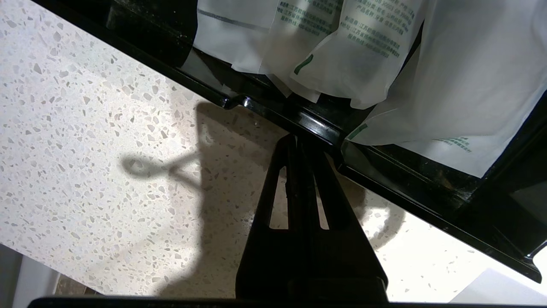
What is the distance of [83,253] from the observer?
20.7cm

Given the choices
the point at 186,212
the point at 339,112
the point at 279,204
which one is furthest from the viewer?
the point at 186,212

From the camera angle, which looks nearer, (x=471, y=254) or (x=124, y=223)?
(x=471, y=254)

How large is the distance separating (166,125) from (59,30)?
7.6 centimetres

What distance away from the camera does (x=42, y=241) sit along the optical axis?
8.19 inches

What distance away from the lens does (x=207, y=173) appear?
0.17 metres

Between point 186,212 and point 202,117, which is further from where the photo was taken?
point 186,212

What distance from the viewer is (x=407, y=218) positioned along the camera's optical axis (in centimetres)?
16.6

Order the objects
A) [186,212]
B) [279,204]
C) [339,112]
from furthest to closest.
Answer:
[186,212]
[279,204]
[339,112]

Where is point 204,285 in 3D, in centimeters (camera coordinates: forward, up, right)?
(20.4, -9.4, -5.1)

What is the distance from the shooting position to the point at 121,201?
0.612 feet

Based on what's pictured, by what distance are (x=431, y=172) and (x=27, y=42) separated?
0.748 ft

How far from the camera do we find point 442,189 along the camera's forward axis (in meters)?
0.13

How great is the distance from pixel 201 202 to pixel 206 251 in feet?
0.12

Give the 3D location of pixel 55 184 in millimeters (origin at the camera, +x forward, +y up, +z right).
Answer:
(188, -18, -149)

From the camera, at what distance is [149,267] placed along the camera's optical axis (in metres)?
0.20

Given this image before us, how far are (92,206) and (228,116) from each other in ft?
0.40

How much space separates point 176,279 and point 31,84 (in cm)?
15.7

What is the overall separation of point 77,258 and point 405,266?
236 millimetres

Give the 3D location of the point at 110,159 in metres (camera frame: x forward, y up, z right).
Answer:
(0.176, -0.001, -0.104)

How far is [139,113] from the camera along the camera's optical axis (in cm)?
16.4

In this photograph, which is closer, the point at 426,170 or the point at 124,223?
the point at 426,170

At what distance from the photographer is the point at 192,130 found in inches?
6.42
